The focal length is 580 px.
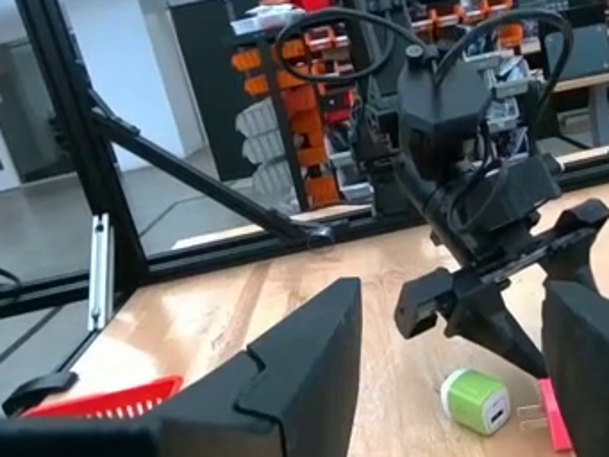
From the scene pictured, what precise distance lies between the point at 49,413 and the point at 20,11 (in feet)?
1.47

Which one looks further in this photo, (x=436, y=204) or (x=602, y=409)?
(x=436, y=204)

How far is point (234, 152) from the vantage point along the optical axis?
3992 millimetres

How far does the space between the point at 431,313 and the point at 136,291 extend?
1.550 feet

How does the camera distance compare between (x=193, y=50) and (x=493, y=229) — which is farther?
(x=193, y=50)

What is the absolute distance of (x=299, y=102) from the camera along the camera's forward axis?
8.691ft

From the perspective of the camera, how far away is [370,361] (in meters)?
0.46

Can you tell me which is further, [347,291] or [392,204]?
[392,204]

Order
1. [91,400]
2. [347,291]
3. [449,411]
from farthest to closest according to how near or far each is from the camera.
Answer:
[91,400]
[449,411]
[347,291]

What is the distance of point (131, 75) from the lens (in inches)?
182.07

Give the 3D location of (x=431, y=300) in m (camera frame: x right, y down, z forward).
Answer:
(0.086, 0.049, 0.388)

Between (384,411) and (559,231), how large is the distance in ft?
0.61

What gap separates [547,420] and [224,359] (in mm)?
291

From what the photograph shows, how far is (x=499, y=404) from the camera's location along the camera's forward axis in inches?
13.70

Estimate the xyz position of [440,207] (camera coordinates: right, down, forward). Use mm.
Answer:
(100, -15, 419)

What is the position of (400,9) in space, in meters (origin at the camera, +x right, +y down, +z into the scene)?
(0.086, -0.193, 0.499)

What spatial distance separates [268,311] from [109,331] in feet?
0.59

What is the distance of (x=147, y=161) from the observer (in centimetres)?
73.5

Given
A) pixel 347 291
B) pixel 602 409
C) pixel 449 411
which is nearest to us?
pixel 602 409

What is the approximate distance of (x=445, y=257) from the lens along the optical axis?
61.5cm

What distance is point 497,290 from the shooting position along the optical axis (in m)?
0.39

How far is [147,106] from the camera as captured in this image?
4.68 metres

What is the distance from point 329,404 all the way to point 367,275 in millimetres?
551
